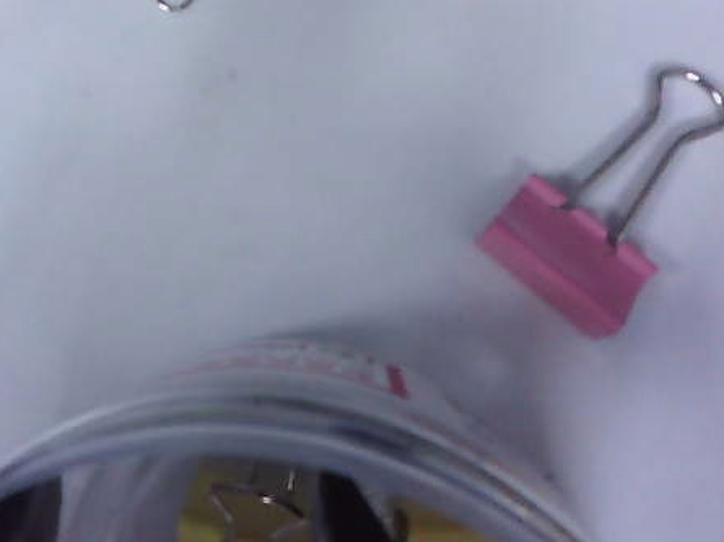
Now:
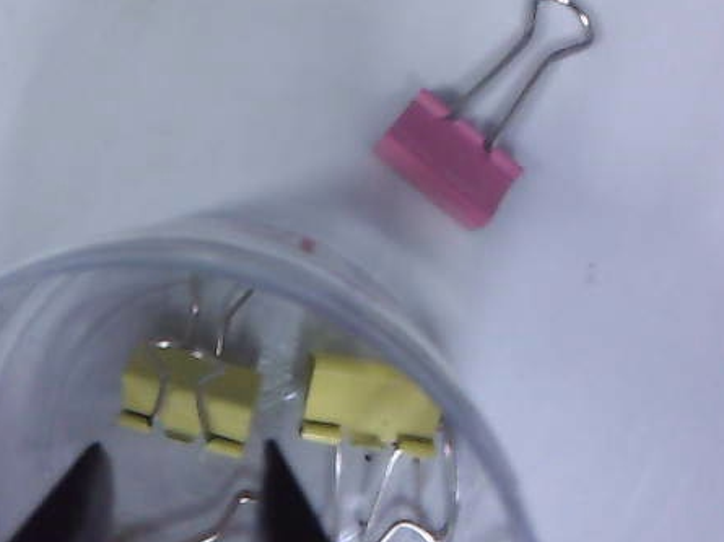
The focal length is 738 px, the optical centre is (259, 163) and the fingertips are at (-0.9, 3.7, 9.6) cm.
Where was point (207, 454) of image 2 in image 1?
out of view
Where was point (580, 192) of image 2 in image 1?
out of view
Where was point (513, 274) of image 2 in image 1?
[648, 392]
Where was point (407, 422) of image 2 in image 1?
out of view
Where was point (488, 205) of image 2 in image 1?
[616, 310]
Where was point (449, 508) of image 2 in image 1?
out of view
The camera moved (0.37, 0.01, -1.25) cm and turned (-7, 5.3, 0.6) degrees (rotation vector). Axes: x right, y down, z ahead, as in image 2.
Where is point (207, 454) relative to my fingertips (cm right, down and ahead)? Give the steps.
Match in image 1: out of view, so can't triangulate
Depth ≈ 15.2 cm
Right of the camera = (x − centre x) × depth / focal length = (207 − 259) × 15.2 / 738 = -1.1 cm
Down from the camera = (y − centre y) × depth / focal length = (454 − 163) × 15.2 / 738 = 6.0 cm
Offset = (right, down, depth) − fingertips = (-1.1, 6.0, 15.2) − (-0.9, 3.7, 9.6) = (-0.2, 2.3, 5.6) cm
Between the fingers? no
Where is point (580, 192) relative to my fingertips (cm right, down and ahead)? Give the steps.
Match in image 1: out of view, so can't triangulate
Depth ≈ 14.8 cm
Right of the camera = (x − centre x) × depth / focal length = (580 − 259) × 14.8 / 738 = 6.4 cm
Down from the camera = (y − centre y) × depth / focal length = (192 − 163) × 14.8 / 738 = 0.6 cm
Offset = (right, down, depth) − fingertips = (6.4, 0.6, 14.8) − (-0.9, 3.7, 9.6) = (7.3, -3.1, 5.2) cm
Between the fingers? no
